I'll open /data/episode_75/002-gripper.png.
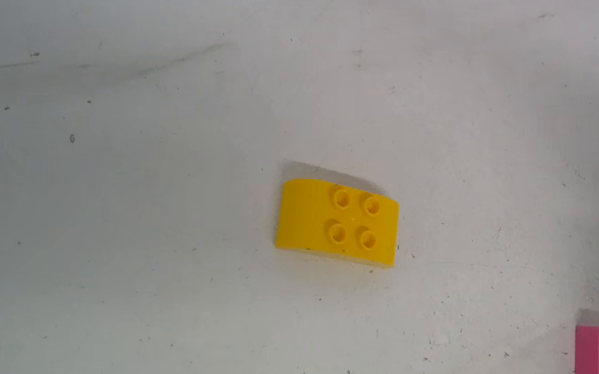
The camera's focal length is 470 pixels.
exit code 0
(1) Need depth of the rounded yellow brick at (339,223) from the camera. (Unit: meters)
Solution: 0.222 metres
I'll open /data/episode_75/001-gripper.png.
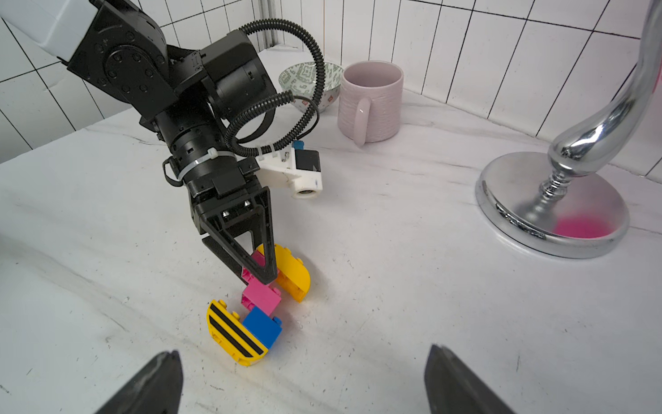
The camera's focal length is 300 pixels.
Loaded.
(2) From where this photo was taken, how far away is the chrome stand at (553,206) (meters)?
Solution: 0.373 metres
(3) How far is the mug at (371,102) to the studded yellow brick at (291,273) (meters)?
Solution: 0.256 metres
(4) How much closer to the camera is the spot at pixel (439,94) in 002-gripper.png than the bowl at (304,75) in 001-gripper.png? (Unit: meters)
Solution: 0.275 metres
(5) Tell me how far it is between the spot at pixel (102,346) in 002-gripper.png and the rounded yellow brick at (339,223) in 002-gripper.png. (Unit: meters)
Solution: 0.109 metres
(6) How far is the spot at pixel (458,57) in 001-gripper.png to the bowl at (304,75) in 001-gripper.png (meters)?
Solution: 0.265 metres
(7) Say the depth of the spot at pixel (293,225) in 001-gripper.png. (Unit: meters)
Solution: 0.379 metres
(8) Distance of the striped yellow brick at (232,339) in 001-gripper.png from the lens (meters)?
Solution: 0.256 metres
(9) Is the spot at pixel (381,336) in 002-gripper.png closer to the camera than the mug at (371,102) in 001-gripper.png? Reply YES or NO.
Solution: YES
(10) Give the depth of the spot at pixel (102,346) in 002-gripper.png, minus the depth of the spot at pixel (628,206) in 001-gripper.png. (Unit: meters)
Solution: -0.204 metres
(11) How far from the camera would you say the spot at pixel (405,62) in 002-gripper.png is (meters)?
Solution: 0.275 metres
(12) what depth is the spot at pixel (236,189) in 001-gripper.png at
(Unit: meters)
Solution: 0.263 metres
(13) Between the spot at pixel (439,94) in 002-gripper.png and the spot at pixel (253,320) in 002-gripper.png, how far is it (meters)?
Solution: 0.165 metres
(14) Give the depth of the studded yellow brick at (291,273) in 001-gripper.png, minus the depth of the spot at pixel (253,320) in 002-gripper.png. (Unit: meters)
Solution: 0.084 metres
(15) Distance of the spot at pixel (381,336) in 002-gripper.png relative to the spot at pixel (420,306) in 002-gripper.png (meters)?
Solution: 0.029 metres
